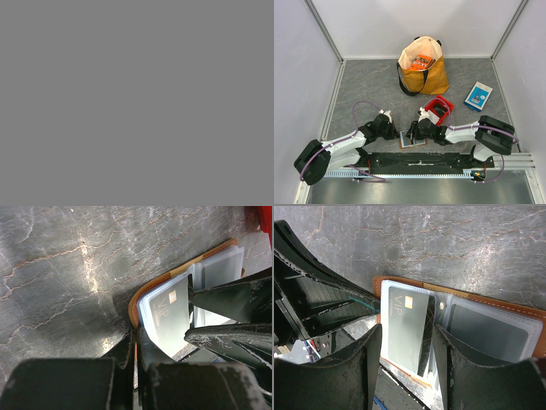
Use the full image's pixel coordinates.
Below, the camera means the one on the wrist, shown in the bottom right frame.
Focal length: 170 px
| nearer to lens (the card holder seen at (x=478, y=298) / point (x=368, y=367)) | point (x=368, y=367) |
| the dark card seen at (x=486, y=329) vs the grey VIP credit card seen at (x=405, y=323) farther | the grey VIP credit card |
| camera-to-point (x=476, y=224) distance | 12 centimetres |
